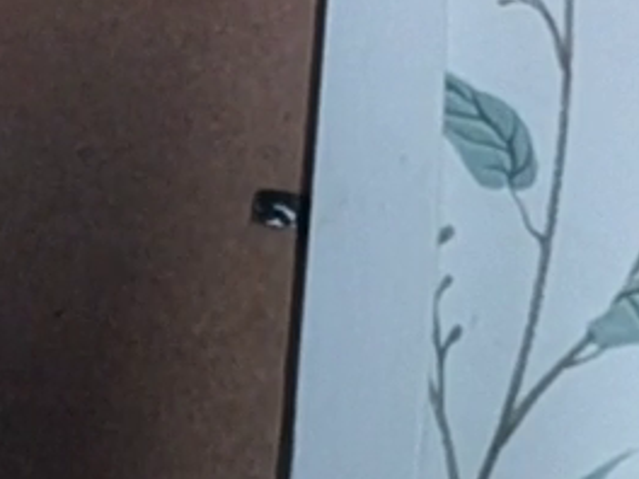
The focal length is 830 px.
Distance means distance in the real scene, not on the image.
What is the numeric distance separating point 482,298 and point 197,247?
3.9 centimetres

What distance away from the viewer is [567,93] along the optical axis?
0.11 m

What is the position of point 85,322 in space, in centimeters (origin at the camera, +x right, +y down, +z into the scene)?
(-3.2, 1.1, 11.0)

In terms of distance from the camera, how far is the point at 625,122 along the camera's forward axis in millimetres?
110

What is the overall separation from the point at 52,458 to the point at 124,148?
0.146 feet

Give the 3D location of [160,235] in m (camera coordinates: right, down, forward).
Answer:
(-0.022, -0.001, 0.111)

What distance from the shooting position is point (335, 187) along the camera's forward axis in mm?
108

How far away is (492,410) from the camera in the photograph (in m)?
0.10

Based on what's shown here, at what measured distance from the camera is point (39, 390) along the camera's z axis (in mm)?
109

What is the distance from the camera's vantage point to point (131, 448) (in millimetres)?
106

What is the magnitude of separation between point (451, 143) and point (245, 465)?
5.1 centimetres

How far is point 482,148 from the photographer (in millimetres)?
111

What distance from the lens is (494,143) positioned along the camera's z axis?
111 mm

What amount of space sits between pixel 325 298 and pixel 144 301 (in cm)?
2.5

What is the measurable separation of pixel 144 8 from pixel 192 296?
4.4 centimetres

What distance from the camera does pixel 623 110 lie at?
11.1 cm

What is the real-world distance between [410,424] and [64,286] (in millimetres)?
51

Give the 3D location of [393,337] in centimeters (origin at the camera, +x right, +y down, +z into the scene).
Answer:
(0.9, 1.2, 10.3)
